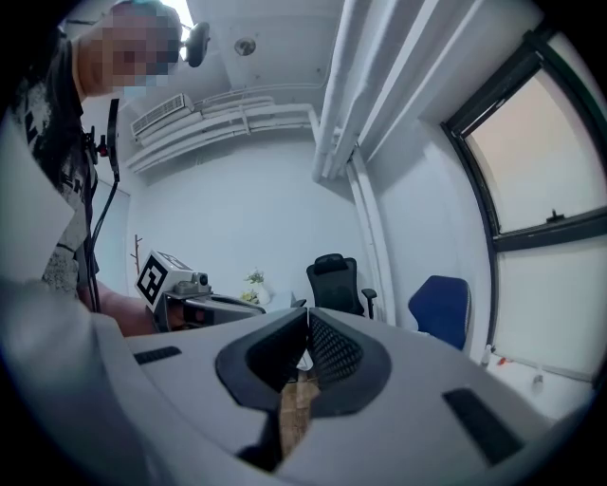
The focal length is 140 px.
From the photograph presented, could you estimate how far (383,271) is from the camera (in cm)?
112.1

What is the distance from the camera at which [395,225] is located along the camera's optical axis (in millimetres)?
1181

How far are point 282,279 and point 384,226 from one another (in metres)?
1.239

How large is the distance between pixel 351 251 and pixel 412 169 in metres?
1.068

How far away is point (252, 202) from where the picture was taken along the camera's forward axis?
1655 millimetres

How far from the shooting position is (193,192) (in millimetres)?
1619

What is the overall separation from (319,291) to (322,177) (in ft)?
4.612

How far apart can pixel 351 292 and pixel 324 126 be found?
1.480 metres

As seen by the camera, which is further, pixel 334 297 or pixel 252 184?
pixel 252 184

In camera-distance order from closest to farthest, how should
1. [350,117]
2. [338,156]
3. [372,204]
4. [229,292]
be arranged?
[350,117] → [372,204] → [338,156] → [229,292]

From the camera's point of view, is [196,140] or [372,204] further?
[196,140]

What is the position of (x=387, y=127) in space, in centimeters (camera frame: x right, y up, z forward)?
(69.8, 96.4, 94.2)

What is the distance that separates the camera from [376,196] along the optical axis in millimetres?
1410

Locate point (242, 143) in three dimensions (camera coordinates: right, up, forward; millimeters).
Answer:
(-941, 1414, 1770)

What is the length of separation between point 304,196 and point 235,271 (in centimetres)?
120.7

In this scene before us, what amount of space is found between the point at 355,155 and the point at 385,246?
35.96 inches

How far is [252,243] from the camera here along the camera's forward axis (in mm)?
1587

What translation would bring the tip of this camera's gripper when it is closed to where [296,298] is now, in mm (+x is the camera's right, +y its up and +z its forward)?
(-103, -606, 1422)

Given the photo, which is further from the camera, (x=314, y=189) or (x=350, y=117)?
(x=314, y=189)

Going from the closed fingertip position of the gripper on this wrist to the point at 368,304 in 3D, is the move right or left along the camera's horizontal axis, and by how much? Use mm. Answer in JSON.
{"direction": "right", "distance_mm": 508}

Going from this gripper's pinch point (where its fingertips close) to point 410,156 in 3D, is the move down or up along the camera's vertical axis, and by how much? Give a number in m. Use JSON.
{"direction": "up", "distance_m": 0.668}

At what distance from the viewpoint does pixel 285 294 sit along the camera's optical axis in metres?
1.399

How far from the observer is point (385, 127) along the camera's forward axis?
0.958 meters

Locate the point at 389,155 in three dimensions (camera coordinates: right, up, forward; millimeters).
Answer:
(726, 740, 1040)

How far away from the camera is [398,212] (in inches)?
43.60

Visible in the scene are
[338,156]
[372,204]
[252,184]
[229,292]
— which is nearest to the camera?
[372,204]

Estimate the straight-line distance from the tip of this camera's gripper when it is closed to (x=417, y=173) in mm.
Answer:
1180
